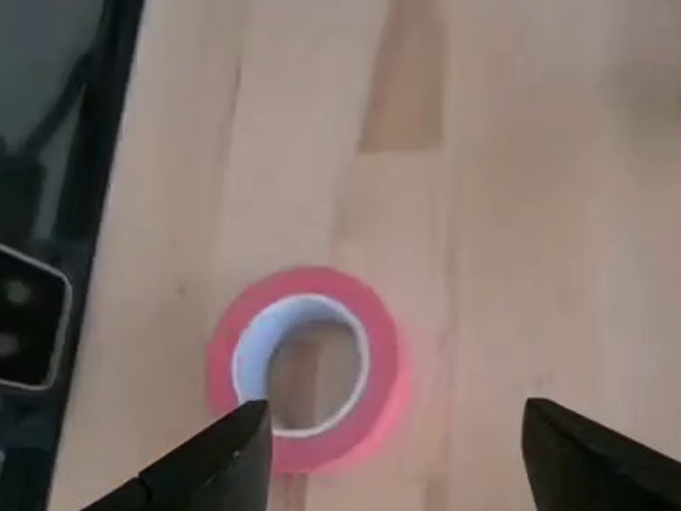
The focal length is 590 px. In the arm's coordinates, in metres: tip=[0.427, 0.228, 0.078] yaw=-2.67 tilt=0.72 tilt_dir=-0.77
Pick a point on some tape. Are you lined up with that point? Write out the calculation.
Tape: pixel (309, 295)
Where the gripper would land if lowered vertically: (453, 458)
Offset right in the picture ≈ -0.039 m
Offset up in the picture ≈ 0.048 m
Picture right, in the arm's axes = (cos(yaw), sin(yaw)) = (cos(-2.67), sin(-2.67)) = (-0.891, -0.454)
Picture up, in the arm's axes = (-sin(yaw), cos(yaw)) = (0.454, -0.891)
Move = offset right × picture right + offset up × picture up = -0.039 × (-0.891, -0.454) + 0.048 × (0.454, -0.891) = (0.057, -0.025) m
Goal = tip + move = (0.427, 0.228) + (0.057, -0.025) = (0.484, 0.203) m
Distance to move = √(0.057² + (-0.025)²) = 0.062 m
Lined up (within 0.02 m)? 0.062 ≥ 0.02, so no
